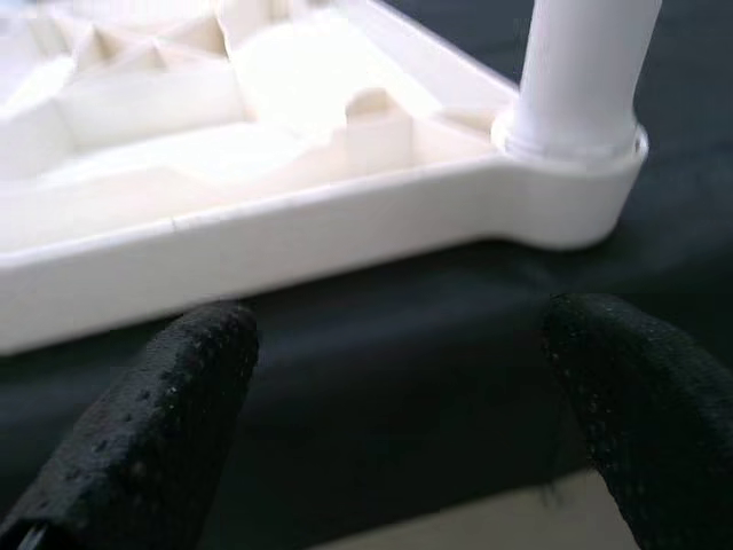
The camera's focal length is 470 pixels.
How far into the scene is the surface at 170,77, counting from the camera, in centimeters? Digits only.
25.1

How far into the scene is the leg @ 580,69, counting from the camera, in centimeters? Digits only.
13.1

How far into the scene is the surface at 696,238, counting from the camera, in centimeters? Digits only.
15.9

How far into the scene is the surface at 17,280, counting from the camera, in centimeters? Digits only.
13.2

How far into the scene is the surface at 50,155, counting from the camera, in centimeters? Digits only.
23.2

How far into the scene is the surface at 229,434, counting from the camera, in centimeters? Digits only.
8.5

